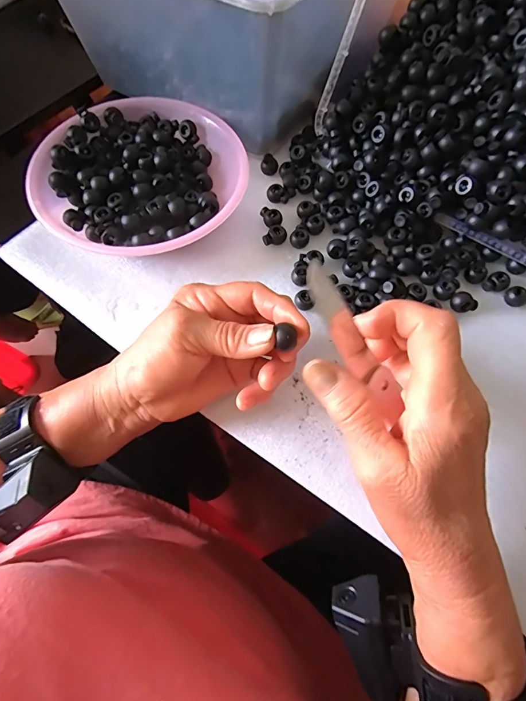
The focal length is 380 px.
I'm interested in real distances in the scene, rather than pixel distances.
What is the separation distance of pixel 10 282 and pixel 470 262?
912mm

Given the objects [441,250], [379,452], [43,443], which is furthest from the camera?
[441,250]

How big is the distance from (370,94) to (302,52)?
0.07 m

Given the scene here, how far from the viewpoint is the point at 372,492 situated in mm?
181

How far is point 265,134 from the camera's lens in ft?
1.24

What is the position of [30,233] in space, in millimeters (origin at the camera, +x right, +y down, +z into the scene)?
(-217, -109, 355)

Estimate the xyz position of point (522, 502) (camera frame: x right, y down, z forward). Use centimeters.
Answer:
(18.3, 10.8, 27.1)

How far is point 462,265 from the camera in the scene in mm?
346

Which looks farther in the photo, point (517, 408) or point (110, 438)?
point (517, 408)

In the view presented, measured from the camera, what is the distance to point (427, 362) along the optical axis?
179 millimetres

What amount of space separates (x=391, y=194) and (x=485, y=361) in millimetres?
167

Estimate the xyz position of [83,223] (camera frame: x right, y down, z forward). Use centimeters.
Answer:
(-16.0, -11.3, 33.8)

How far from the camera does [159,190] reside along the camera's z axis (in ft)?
1.15

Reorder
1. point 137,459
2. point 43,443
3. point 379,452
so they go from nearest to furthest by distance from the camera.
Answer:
1. point 379,452
2. point 43,443
3. point 137,459

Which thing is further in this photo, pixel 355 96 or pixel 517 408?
pixel 355 96

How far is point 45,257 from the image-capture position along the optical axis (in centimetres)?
34.1

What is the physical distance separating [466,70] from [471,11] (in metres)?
0.05

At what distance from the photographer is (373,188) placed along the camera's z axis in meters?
0.35

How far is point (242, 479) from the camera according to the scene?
0.91 metres

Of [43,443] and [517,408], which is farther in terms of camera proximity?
[517,408]

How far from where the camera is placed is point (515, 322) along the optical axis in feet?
1.09

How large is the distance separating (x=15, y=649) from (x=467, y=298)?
37.3 centimetres

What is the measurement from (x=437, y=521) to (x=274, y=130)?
0.37 meters
